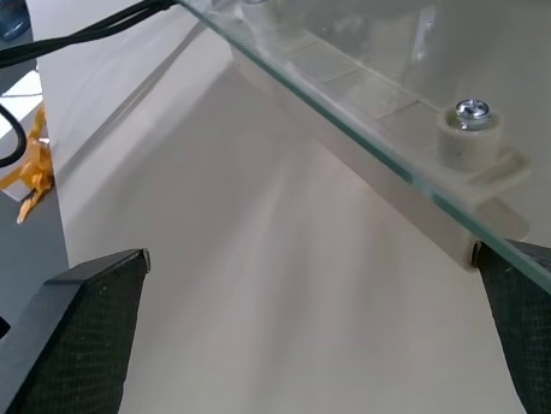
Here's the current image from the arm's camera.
Q: closest to cam between pixel [264, 157] and pixel [329, 338]?
A: Pixel [329, 338].
Q: closest to cam between pixel [106, 199] and pixel [317, 244]?
A: Pixel [317, 244].
Q: closest to cam between pixel [309, 206] and pixel [119, 331]?
A: Pixel [119, 331].
Q: Tell me if pixel [330, 232] is beyond 100 mm from the camera. Answer yes or no.
A: Yes.
Q: Find the real distance, not the image one, between pixel [330, 232] and pixel [106, 199].
A: 139 mm.
